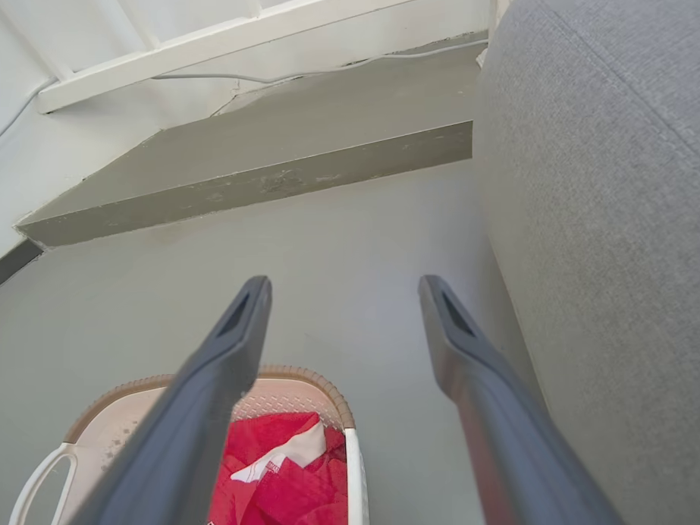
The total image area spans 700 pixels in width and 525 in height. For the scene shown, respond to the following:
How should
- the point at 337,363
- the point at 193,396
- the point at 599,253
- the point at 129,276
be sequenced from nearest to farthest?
the point at 193,396, the point at 599,253, the point at 337,363, the point at 129,276

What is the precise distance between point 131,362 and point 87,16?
2.070ft

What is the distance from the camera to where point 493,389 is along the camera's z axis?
0.072 m

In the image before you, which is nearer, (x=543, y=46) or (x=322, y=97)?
(x=543, y=46)

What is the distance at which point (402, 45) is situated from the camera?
0.767m

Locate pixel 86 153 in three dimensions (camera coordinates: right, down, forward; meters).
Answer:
(-0.551, -0.228, 0.741)

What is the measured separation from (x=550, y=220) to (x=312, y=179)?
1.548 ft

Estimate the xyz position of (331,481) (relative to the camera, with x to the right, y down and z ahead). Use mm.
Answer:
(-14, 178, 302)

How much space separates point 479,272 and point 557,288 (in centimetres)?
25.1

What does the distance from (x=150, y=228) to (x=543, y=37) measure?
704mm

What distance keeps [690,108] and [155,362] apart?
0.591 m

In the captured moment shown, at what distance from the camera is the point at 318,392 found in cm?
30.3

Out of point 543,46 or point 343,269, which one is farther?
point 343,269

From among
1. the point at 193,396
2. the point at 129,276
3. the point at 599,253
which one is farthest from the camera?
the point at 129,276

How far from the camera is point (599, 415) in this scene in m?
0.198

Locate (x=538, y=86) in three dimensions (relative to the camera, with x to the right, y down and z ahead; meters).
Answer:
(0.122, -0.114, 0.243)

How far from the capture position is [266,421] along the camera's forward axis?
343 mm

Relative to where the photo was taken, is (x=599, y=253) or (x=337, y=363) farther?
(x=337, y=363)

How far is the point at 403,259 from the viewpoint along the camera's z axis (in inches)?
20.57

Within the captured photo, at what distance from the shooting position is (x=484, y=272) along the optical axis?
47.7 cm

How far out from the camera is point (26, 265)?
740mm

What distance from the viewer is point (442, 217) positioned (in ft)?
1.815

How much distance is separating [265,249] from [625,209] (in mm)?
504
